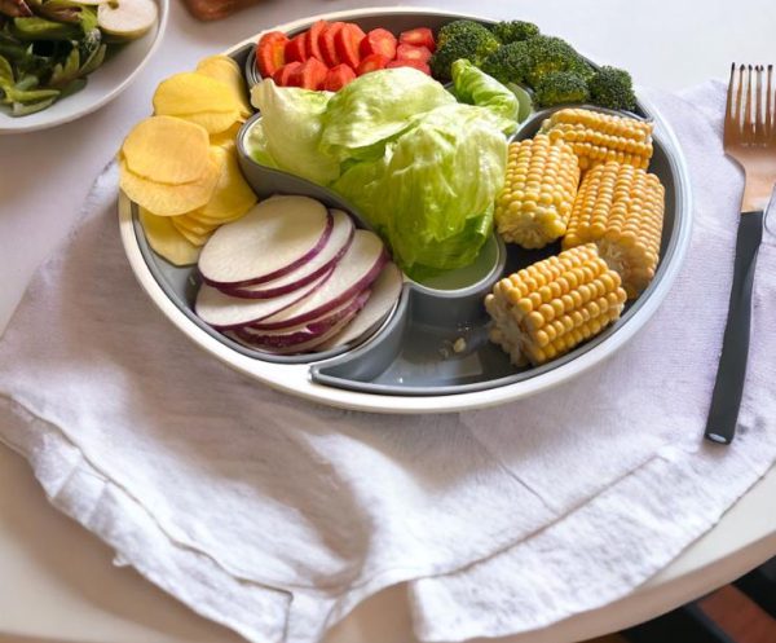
Taking depth into account, the fork at pixel 754,203 and the point at 273,162 are 260 mm apart.
Taking depth into account, the round serving tray at pixel 422,307 and the point at 490,542 are 134 mm apart.
Taking depth into account, the green leafy vegetable at pixel 397,155 and the yellow sweet potato slice at pixel 170,193 are 117 mm apart.
Taking depth into account, the point at 655,283 and the point at 51,208 are 328 mm apart.
